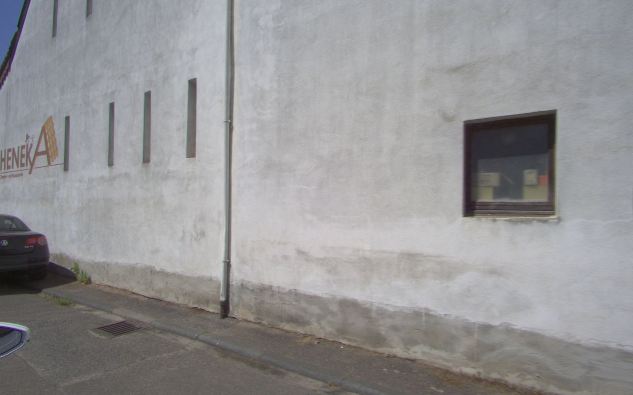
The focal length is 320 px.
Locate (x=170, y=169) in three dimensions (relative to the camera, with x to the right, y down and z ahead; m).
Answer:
(-2.48, -0.55, 5.49)

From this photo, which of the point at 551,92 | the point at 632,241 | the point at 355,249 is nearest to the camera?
the point at 632,241

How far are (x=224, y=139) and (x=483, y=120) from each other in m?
3.40

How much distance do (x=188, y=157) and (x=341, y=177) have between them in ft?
9.23

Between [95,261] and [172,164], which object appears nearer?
[172,164]

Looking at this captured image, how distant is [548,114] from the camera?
2.85 m

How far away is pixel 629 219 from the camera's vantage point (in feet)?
8.15

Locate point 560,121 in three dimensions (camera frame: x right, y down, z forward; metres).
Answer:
(2.10, -0.68, 2.78)

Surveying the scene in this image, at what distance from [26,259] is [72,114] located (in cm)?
332

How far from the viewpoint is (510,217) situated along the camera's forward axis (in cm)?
301

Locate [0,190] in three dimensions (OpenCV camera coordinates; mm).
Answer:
(-9633, -378, 9849)

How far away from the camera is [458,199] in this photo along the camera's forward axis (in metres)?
3.11

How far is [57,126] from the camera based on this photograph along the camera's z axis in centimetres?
784

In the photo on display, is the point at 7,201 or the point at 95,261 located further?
the point at 7,201

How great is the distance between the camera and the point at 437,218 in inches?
127

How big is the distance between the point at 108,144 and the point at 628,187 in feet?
25.7

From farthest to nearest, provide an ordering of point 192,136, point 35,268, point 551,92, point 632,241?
point 35,268
point 192,136
point 551,92
point 632,241

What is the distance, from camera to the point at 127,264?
6.07 metres

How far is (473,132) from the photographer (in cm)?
321

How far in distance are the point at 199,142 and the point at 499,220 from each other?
426 centimetres

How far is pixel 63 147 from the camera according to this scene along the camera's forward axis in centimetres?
767

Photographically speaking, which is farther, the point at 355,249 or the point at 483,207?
the point at 355,249

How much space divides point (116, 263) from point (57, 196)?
3.07m
